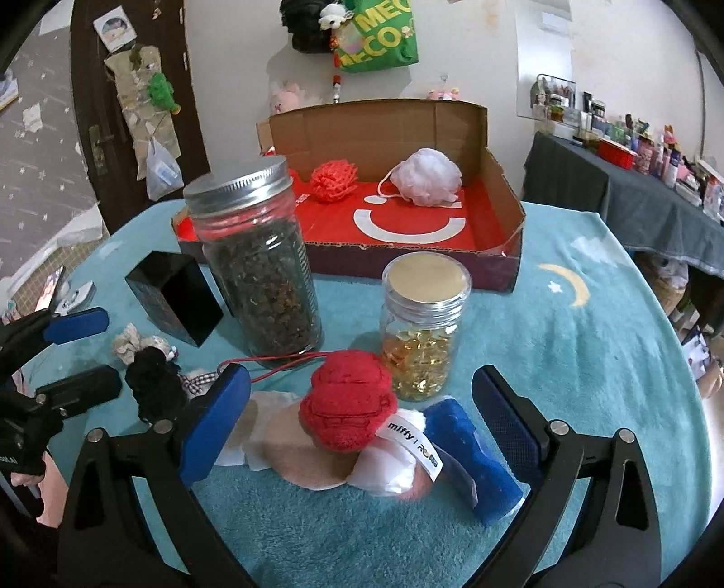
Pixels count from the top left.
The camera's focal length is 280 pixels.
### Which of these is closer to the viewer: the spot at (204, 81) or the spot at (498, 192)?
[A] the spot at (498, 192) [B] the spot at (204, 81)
A

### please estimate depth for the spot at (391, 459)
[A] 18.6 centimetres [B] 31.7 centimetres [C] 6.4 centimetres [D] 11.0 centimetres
D

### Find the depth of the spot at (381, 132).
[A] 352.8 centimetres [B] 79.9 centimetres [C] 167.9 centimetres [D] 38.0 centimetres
D

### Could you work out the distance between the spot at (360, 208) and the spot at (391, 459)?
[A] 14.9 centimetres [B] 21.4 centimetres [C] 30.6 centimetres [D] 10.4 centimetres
C

